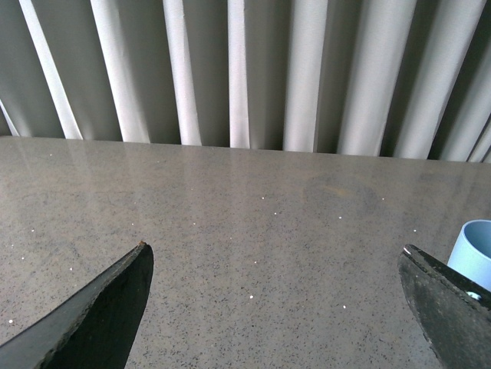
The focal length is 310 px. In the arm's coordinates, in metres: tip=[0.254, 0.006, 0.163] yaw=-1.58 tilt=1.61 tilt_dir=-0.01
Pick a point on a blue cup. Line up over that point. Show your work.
Blue cup: at (469, 259)
Going straight down, the gripper lands: below the image
Gap right in the image ≈ 0.227 m
Gap up in the image ≈ 0.162 m
Image right, in the arm's axes = (cos(yaw), sin(yaw)) = (cos(-1.58), sin(-1.58)) = (-0.009, -1.000)
Image up, in the arm's axes = (-sin(yaw), cos(yaw)) = (1.000, -0.009)
Move = gap right × image right + gap up × image up = 0.227 × (-0.009, -1.000) + 0.162 × (1.000, -0.009) = (0.160, -0.228) m
New position = tip + move = (0.254, 0.006) + (0.160, -0.228) = (0.414, -0.222) m
Length of the move = √(0.160² + (-0.228)²) = 0.279 m
Lined up already (within 0.02 m)? 0.279 ≥ 0.02, so no
